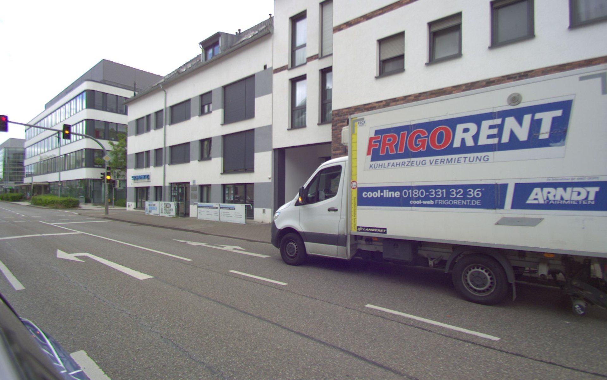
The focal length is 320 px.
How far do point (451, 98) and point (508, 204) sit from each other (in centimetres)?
166

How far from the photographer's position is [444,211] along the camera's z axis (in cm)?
465

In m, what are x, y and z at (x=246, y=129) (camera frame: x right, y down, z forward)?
(-2.77, -3.02, 16.63)

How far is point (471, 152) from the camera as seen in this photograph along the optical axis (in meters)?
4.42

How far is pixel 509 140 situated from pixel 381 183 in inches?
74.4

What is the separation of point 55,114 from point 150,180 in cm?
4088

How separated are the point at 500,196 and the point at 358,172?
7.23ft

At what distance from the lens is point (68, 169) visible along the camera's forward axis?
45.7 m

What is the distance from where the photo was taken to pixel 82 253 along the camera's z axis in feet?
25.2

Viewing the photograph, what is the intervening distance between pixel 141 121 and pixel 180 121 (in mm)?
6474

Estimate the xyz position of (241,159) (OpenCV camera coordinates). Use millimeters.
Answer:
(-3116, -1569, 17113)

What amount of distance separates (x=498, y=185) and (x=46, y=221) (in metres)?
23.1

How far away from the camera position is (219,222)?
1607 centimetres

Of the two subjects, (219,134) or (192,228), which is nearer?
(192,228)

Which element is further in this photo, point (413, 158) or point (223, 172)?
point (223, 172)

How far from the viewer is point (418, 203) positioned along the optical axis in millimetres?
4918

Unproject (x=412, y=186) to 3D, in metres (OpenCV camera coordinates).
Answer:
(1.79, -0.03, 4.98)

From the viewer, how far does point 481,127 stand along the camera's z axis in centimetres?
435

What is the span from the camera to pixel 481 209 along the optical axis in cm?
432

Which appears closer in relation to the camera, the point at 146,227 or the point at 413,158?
the point at 413,158

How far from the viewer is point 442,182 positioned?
4.67 meters

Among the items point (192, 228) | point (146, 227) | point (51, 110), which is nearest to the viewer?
point (192, 228)

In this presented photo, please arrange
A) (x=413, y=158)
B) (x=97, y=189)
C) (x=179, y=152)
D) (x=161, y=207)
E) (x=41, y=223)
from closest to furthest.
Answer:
(x=413, y=158) < (x=41, y=223) < (x=161, y=207) < (x=179, y=152) < (x=97, y=189)
